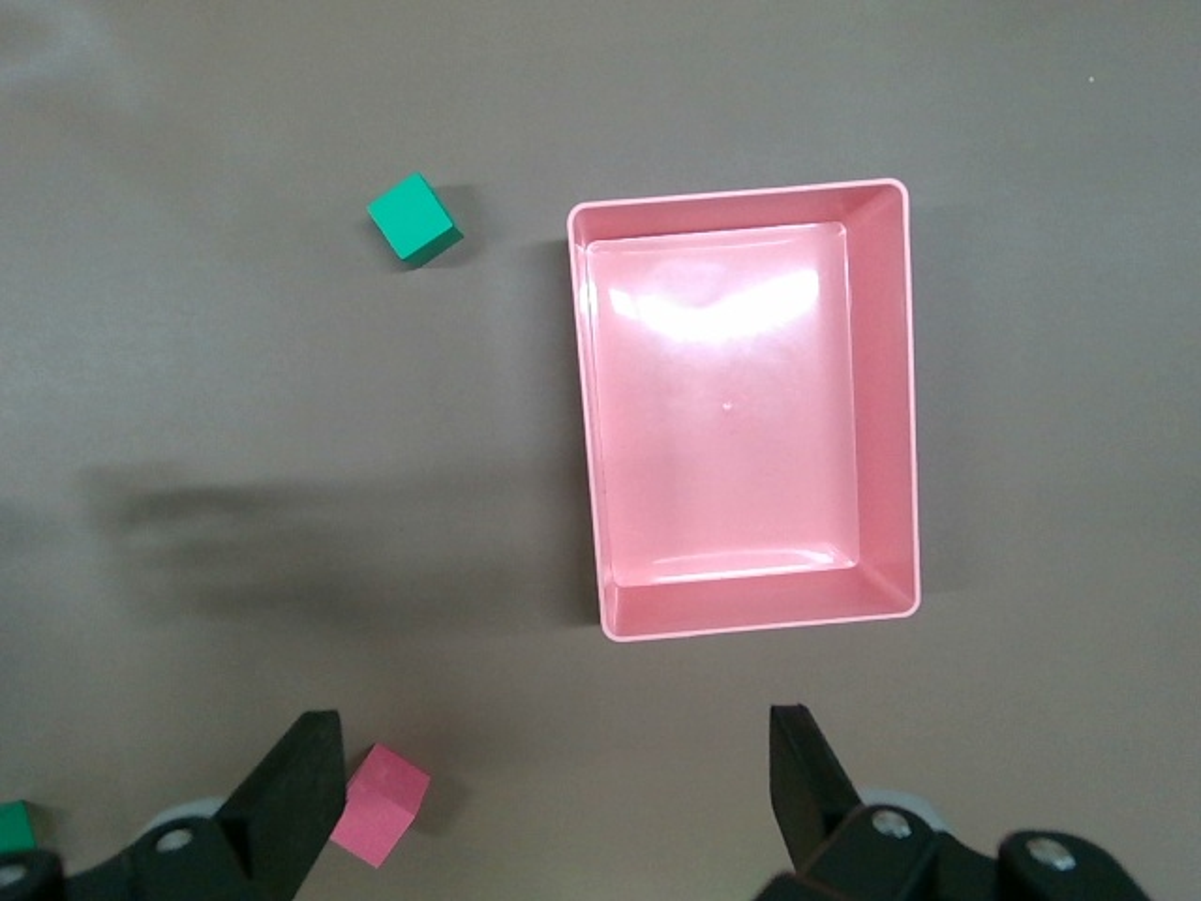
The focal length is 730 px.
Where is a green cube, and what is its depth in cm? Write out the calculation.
Location: (410, 214)
Edges: (393, 189), (437, 254)
Apparent size = sqrt((437 - 393)^2 + (254 - 189)^2) = 78 px
True size: about 5.8 cm
Depth = focal length * true size / apparent size = 730 * 5.8 / 78 = 54.3 cm
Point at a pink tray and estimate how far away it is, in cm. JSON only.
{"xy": [744, 329], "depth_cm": 61.1}
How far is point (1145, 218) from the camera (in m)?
0.600
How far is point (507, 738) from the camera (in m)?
0.659
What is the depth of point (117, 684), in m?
0.650
